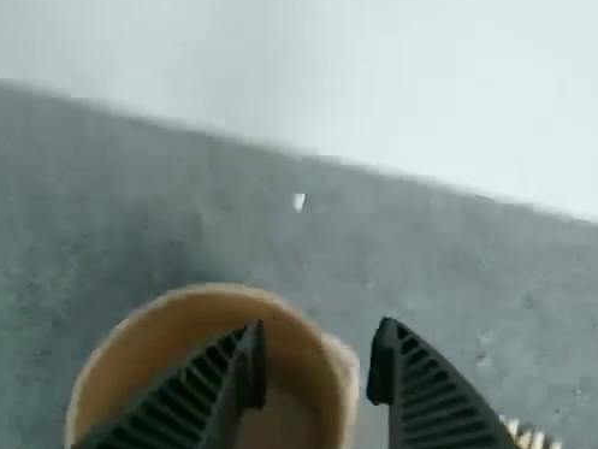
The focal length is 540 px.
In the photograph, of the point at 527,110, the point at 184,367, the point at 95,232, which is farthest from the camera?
the point at 95,232

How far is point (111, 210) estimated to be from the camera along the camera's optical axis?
405mm

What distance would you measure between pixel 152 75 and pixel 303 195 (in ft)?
0.498

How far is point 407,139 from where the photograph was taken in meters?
0.394

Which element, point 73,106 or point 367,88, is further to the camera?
point 73,106

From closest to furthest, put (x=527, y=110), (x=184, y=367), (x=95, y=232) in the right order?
1. (x=184, y=367)
2. (x=527, y=110)
3. (x=95, y=232)

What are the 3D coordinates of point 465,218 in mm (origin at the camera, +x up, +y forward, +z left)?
(4, 398, -122)

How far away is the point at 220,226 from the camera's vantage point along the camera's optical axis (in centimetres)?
39.6

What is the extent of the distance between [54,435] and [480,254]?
29.7 cm

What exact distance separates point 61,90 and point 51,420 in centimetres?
28.4

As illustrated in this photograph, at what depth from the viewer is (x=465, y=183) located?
413 mm

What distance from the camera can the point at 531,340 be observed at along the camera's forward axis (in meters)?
0.348

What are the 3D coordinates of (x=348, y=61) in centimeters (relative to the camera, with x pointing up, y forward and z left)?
(10.6, 35.6, -3.2)

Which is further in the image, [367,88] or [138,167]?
[138,167]

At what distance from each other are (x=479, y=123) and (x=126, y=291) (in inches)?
10.36

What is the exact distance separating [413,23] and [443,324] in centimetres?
18.8

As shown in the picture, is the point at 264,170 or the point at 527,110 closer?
the point at 527,110

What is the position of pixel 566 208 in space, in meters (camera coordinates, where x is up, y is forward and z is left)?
(0.011, 0.401, -0.196)

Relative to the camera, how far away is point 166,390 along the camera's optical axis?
9.9cm

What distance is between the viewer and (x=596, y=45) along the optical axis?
0.295 meters

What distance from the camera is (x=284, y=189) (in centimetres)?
41.4

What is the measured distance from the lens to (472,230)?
392 mm

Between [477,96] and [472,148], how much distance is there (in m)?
0.046
